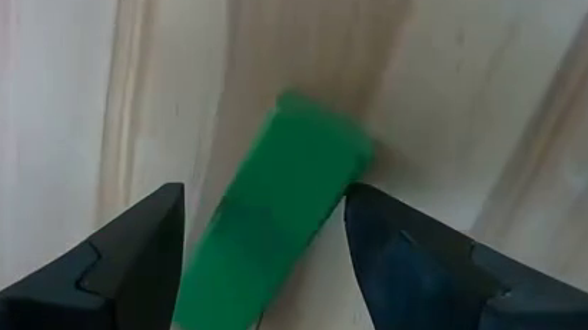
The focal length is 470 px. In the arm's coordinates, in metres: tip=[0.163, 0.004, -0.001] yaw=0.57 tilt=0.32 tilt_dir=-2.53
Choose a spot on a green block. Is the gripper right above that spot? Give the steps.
Green block: pixel (272, 222)
Spot straight below the gripper: (272, 205)
Gap right in the picture ~ 0.000 m
Gap up in the picture ~ -0.005 m
Picture right, in the arm's axes = (cos(yaw), sin(yaw)) = (cos(0.57), sin(0.57)) = (0.842, 0.540)
Picture up, in the arm's axes = (-sin(yaw), cos(yaw)) = (-0.540, 0.842)
Move = gap right * picture right + gap up * picture up = 0.000 * (0.842, 0.540) + (-0.005) * (-0.540, 0.842) = (0.003, -0.004) m
Target = tip + move = (0.163, 0.004) + (0.003, -0.004) = (0.166, 0.000) m
Distance to move = sqrt(0.003**2 + (-0.004)**2) = 0.005 m
Lined up (within 0.02 m)? 0.005 < 0.02, so yes
